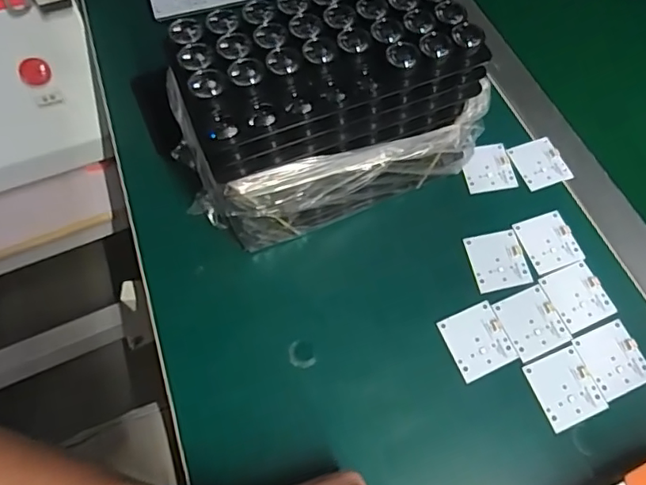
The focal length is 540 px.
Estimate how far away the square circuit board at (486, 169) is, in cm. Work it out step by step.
Edge pixels: (463, 172), (512, 165)
Actual span ≈ 4.4 cm
Span in pixels = √((512 − 463)² + (172 − 165)²) = 49 px
Depth = focal length × actual span ÷ span in pixels = 540 × 4.4 ÷ 49 = 48.5 cm
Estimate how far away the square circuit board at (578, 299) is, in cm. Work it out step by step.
Edge pixels: (561, 268), (595, 324)
Actual span ≈ 5.1 cm
Span in pixels = √((595 − 561)² + (324 − 268)²) = 66 px
Depth = focal length × actual span ÷ span in pixels = 540 × 5.1 ÷ 66 = 41.7 cm
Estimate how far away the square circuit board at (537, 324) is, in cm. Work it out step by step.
Edge pixels: (517, 292), (549, 352)
Actual span ≈ 5.1 cm
Span in pixels = √((549 − 517)² + (352 − 292)²) = 68 px
Depth = focal length × actual span ÷ span in pixels = 540 × 5.1 ÷ 68 = 40.5 cm
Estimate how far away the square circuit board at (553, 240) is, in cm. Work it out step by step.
Edge pixels: (534, 217), (562, 268)
Actual span ≈ 4.8 cm
Span in pixels = √((562 − 534)² + (268 − 217)²) = 58 px
Depth = focal length × actual span ÷ span in pixels = 540 × 4.8 ÷ 58 = 44.7 cm
